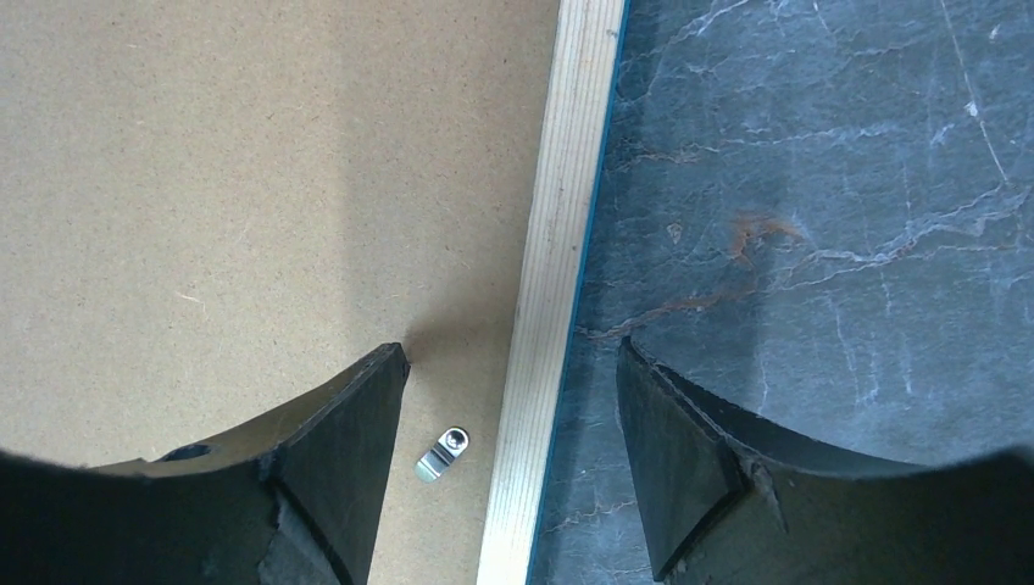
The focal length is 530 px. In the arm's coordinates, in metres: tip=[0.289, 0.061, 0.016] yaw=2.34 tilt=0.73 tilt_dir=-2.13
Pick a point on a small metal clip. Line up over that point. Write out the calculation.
Small metal clip: at (454, 439)
Going straight down, the gripper lands at: (512, 349)
Error right in the picture: about -0.019 m
Error up in the picture: about -0.031 m
Picture right, in the arm's axes = (cos(yaw), sin(yaw)) = (cos(2.34), sin(2.34)) = (-0.696, 0.718)
Picture up, in the arm's axes = (-sin(yaw), cos(yaw)) = (-0.718, -0.696)
Move = error right * picture right + error up * picture up = -0.019 * (-0.696, 0.718) + (-0.031) * (-0.718, -0.696) = (0.035, 0.008) m
New position = tip + move = (0.289, 0.061) + (0.035, 0.008) = (0.324, 0.069) m
Distance to move = sqrt(0.035^2 + 0.008^2) = 0.036 m
Already lined up (within 0.02 m)? 0.036 >= 0.02, so no
